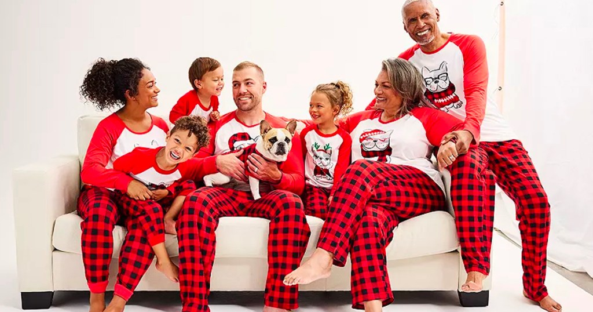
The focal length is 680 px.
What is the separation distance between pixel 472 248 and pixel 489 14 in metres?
2.31

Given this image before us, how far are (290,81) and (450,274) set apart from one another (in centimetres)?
202

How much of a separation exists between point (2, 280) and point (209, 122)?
1.18 m

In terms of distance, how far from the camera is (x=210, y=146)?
306 centimetres

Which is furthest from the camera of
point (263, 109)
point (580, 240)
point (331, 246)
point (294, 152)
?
point (263, 109)

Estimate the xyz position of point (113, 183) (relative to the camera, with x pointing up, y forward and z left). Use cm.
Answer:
(-11, 270, 73)

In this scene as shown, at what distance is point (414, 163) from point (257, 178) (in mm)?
659

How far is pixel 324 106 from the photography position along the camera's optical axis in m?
2.97

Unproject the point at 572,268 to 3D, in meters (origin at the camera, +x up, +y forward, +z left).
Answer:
(-0.57, 3.46, -1.40)

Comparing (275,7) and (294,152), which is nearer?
(294,152)

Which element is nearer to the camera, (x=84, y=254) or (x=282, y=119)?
(x=84, y=254)

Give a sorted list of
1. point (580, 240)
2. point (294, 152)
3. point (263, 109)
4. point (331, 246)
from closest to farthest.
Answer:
point (331, 246) < point (294, 152) < point (580, 240) < point (263, 109)

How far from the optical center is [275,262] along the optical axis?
103 inches

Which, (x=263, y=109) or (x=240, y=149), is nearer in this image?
(x=240, y=149)

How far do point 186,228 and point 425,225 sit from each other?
94 cm

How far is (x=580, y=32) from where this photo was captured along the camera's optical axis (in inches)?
138

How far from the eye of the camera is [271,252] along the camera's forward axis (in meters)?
2.62

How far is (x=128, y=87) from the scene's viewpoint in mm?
2902

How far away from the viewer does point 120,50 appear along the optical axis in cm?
441

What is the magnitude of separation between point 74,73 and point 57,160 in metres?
1.60

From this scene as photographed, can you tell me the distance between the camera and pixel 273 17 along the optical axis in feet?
14.5

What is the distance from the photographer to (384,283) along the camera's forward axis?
2.49 metres

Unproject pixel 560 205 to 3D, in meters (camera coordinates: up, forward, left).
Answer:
(-0.27, 3.72, -1.45)
